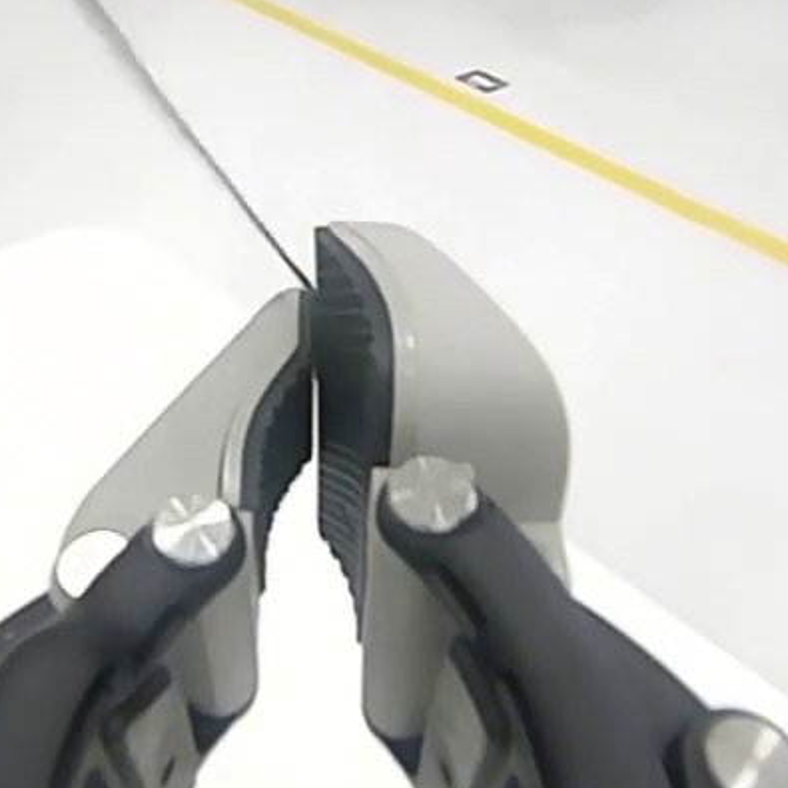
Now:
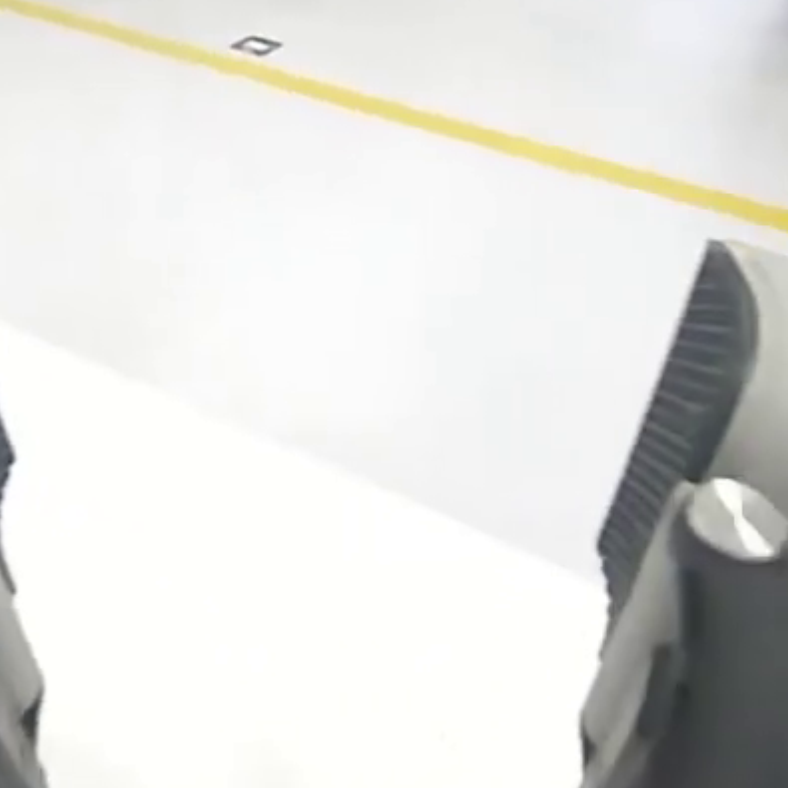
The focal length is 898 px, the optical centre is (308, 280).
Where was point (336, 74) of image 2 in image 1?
[559, 125]
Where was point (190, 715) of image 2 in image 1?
out of view
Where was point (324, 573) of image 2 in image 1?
hidden
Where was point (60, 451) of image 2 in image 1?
hidden
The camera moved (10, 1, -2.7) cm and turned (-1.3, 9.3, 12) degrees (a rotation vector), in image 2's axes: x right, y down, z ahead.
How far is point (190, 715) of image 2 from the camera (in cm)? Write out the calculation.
Same point in image 1: out of view, so can't triangulate
Depth ≈ 35.6 cm
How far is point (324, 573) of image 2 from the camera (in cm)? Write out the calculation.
Same point in image 1: hidden, so can't triangulate
Depth ≈ 41.4 cm
